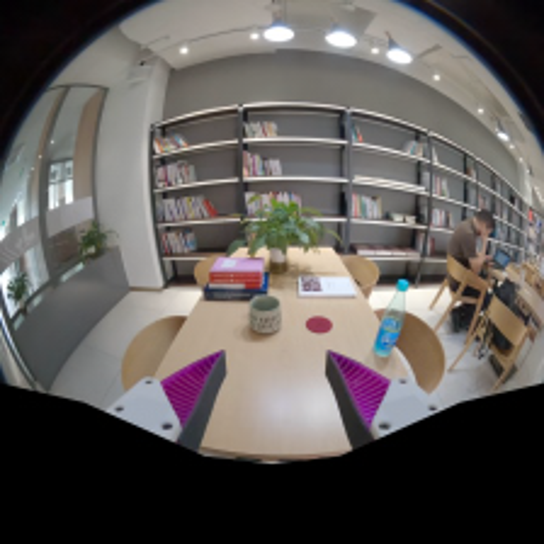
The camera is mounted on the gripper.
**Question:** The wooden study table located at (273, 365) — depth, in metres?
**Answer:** I'd estimate 0.521 m.

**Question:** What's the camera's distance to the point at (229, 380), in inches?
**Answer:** Maybe 18.7 in.

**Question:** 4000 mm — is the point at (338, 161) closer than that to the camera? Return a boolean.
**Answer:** True

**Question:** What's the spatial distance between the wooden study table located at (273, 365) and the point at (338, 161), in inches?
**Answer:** roughly 89.9 in

